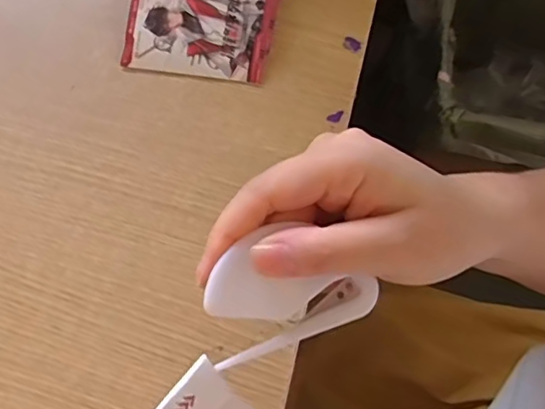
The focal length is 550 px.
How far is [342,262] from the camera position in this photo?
0.706 ft

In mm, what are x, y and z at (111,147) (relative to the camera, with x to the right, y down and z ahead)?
(-109, -39, 364)

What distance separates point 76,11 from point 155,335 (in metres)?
0.255

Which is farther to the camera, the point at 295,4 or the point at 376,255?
the point at 295,4

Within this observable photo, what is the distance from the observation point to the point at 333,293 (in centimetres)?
23.7

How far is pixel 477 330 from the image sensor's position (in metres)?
0.502

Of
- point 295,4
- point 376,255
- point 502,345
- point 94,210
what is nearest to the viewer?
point 376,255

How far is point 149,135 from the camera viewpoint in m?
0.368

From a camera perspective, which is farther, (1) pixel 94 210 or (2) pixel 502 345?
(2) pixel 502 345

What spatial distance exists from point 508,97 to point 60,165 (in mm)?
998

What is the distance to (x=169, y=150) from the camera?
0.364 metres

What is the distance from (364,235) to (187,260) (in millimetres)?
153

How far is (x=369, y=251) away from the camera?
21.6 centimetres

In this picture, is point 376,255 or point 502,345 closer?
point 376,255

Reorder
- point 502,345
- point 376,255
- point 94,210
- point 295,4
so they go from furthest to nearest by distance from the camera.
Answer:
1. point 502,345
2. point 295,4
3. point 94,210
4. point 376,255

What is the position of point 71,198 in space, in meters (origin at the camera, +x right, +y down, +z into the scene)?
(-0.129, -0.005, 0.350)

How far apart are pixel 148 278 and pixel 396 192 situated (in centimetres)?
17.4

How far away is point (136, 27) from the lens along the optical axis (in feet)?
1.249

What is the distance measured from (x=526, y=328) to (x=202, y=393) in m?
0.374

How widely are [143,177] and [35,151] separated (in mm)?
76

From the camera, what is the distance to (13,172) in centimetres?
35.4

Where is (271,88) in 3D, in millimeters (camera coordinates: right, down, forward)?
(-2, -84, 389)

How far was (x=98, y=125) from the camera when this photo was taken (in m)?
0.369
